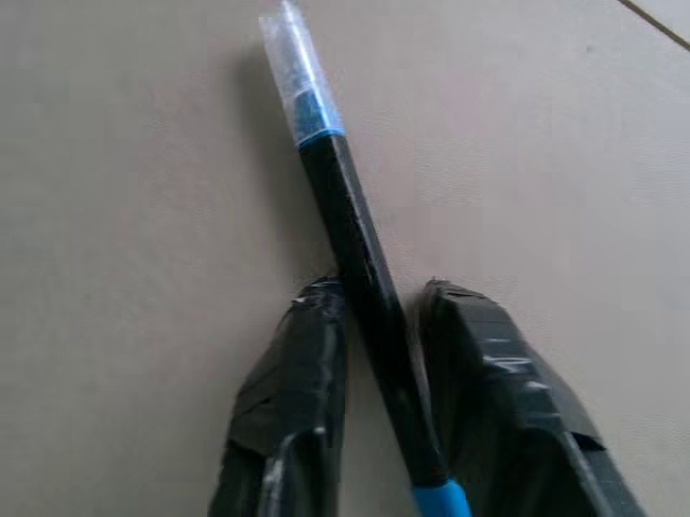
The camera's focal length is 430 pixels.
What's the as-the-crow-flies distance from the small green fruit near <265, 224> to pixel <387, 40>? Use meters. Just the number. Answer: Small green fruit not found.
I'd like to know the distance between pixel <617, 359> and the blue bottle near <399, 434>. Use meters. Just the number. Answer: Not visible.
At which pixel can you see a blue pen, and how far away, in meters? Answer: <356, 260>, 0.093 metres
Taking depth into account, what's the distance between pixel <511, 200> and pixel <637, 67>? Use meters. Just the number. Answer: 0.061
How far away does pixel <469, 351> sit from the point where this was shot? Use meters. Just the number. Answer: 0.067
